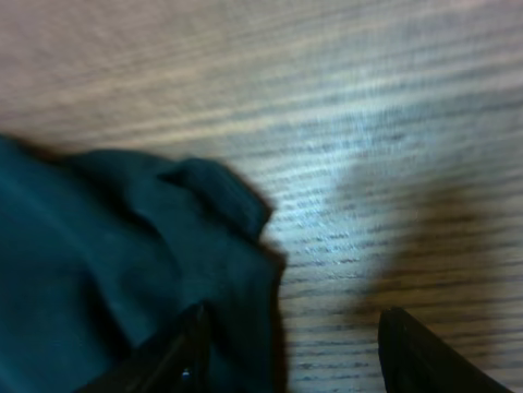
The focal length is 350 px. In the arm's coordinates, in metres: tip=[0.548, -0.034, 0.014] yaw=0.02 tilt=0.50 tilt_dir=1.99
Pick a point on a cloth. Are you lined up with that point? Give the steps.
Cloth: at (104, 238)
Going straight down, the gripper lands at: (305, 306)
Error right in the picture ≈ -0.067 m
Error up in the picture ≈ 0.020 m
Picture right, in the arm's axes = (cos(yaw), sin(yaw)) = (cos(0.02), sin(0.02)) = (1.000, 0.020)
Picture up, in the arm's axes = (-sin(yaw), cos(yaw)) = (-0.020, 1.000)
Move = error right * picture right + error up * picture up = -0.067 * (1.000, 0.020) + 0.020 * (-0.020, 1.000) = (-0.067, 0.019) m
Target = tip + move = (0.548, -0.034) + (-0.067, 0.019) = (0.481, -0.015) m
Distance to move = sqrt((-0.067)^2 + 0.019^2) = 0.070 m
Lined up (within 0.02 m)? 0.070 >= 0.02, so no
